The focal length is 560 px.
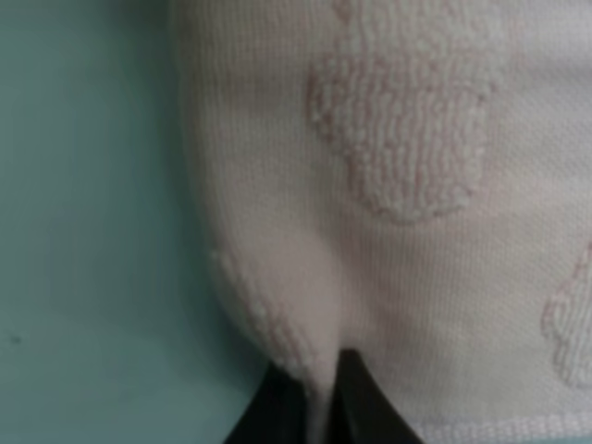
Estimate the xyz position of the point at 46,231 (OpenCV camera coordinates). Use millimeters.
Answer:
(-51, 1, 115)

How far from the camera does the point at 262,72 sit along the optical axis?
102 millimetres

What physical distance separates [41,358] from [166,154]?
0.179 ft

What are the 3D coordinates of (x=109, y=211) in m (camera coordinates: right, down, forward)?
(-0.038, -0.003, 0.114)

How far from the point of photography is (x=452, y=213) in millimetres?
111

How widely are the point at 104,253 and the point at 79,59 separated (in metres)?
0.038

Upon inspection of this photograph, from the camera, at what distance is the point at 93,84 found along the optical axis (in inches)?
4.18

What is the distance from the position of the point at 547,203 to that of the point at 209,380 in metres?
0.082

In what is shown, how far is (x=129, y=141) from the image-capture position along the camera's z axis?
11.0 cm

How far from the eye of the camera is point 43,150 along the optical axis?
110 millimetres

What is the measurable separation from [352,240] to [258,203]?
0.067ft

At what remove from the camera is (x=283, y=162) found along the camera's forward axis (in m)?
0.108

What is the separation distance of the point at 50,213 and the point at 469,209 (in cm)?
8.3

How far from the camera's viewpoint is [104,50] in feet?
0.342

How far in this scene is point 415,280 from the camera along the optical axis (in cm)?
11.5

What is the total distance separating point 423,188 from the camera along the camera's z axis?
0.109 meters

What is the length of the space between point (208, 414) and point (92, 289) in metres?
0.040

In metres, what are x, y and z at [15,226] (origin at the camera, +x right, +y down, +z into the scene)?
(-0.057, 0.000, 0.114)
